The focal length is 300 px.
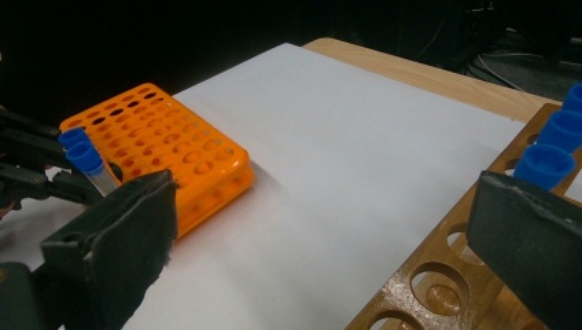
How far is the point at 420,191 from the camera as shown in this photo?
0.883ft

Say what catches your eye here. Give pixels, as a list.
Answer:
- wooden rack (439, 274)

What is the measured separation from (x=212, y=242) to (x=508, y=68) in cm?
184.6

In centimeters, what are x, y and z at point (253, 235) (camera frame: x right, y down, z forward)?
(-3.3, 6.2, 26.2)

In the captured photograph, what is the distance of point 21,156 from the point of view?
235 mm

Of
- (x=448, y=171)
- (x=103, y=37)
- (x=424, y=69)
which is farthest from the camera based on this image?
(x=103, y=37)

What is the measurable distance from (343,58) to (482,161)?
32.3 cm

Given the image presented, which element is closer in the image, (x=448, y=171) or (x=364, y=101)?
(x=448, y=171)

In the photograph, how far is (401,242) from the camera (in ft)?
0.775

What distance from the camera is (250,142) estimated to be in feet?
1.186

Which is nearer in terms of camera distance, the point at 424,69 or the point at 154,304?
the point at 154,304

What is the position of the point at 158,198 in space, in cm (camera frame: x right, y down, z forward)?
(-3.4, 0.9, 7.6)

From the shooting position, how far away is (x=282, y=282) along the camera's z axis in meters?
0.227

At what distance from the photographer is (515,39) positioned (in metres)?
1.719

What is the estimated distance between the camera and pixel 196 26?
3.413ft

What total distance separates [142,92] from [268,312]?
332mm

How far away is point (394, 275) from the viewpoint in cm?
13.3

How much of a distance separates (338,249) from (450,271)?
0.376 ft
